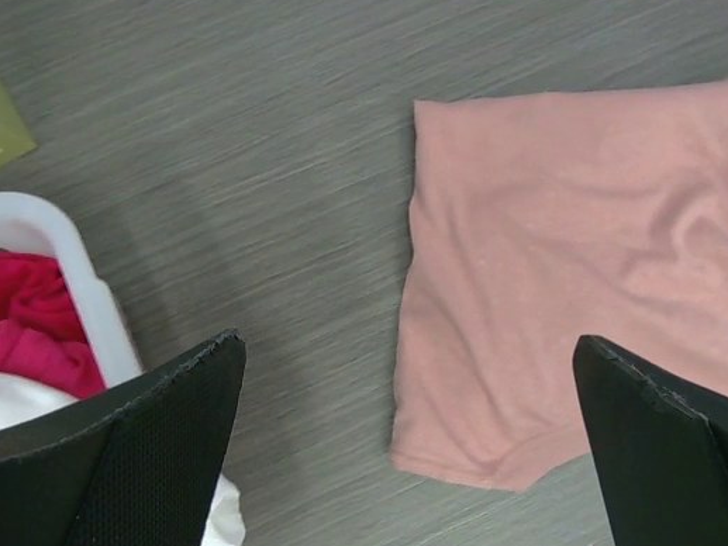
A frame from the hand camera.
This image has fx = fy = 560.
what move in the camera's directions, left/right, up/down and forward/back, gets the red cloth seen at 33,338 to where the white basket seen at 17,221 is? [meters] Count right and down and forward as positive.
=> (-0.005, -0.059, -0.004)
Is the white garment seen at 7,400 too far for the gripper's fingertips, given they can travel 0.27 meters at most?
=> no
